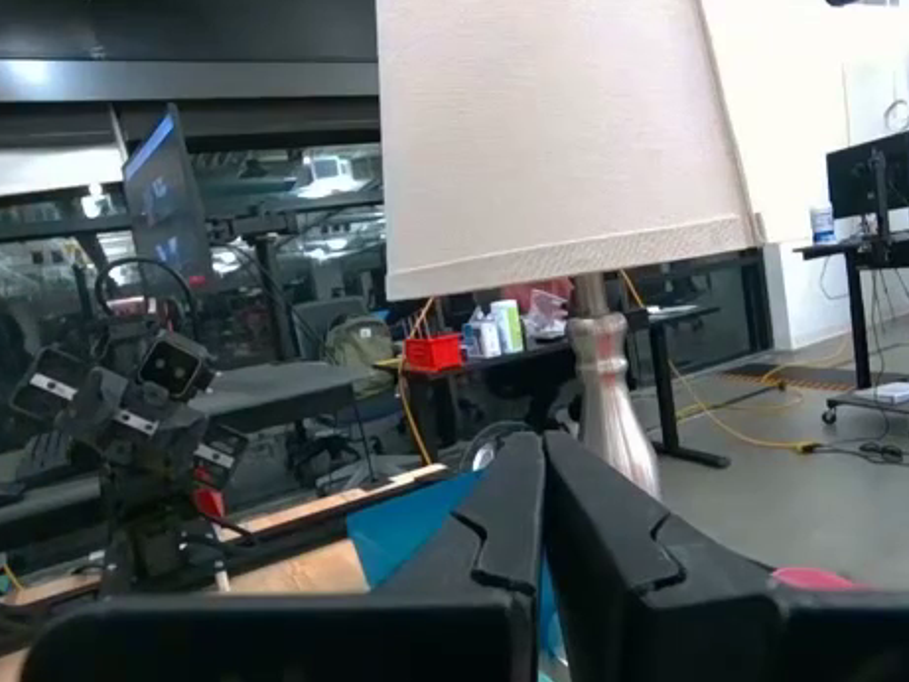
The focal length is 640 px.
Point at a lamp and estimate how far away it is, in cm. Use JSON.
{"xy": [559, 146], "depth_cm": 29.6}
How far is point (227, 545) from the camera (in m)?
0.747
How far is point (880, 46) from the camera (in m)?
3.743
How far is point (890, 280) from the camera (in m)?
3.742
